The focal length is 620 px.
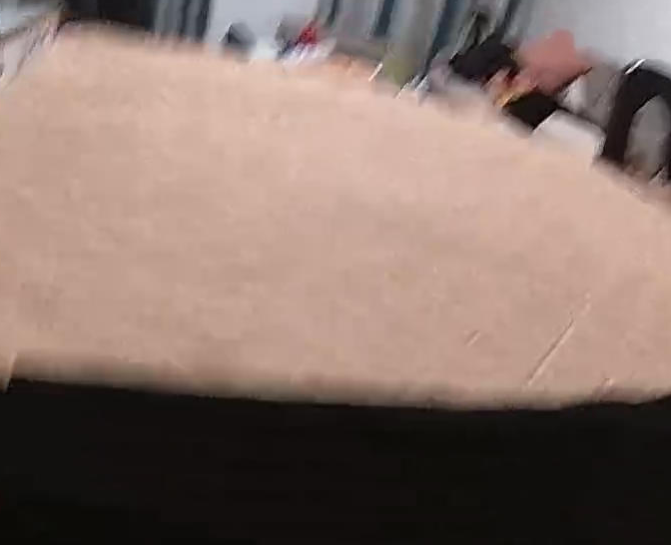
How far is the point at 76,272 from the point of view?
0.719 ft

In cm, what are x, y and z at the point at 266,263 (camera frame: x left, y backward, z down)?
(3.0, -26.3, -0.4)

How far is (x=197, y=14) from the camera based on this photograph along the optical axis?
389.1 centimetres

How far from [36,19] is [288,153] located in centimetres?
250.3

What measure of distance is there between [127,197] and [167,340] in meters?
0.112

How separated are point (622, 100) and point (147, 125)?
68.5 centimetres

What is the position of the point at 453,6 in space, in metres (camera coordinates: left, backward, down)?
(-0.922, -4.112, -1.937)

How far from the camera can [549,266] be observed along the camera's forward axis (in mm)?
373

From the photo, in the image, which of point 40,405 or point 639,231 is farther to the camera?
point 639,231

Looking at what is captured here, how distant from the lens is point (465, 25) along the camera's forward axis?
13.656ft

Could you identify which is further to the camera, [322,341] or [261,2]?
[261,2]

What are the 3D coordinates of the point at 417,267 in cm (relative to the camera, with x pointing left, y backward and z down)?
(-4.1, -30.6, -0.4)

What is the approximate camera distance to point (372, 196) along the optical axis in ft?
1.214

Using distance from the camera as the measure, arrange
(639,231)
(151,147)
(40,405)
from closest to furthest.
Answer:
(40,405)
(151,147)
(639,231)

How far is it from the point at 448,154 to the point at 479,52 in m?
3.229

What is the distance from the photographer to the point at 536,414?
207 mm

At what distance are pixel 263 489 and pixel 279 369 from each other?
0.194ft

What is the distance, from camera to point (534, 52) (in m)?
3.319

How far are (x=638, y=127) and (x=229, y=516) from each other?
92.5 cm

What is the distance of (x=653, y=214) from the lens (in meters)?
0.662

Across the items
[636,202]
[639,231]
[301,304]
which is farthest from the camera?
[636,202]

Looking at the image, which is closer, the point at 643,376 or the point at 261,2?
the point at 643,376

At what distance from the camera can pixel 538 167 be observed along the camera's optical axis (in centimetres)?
60.9
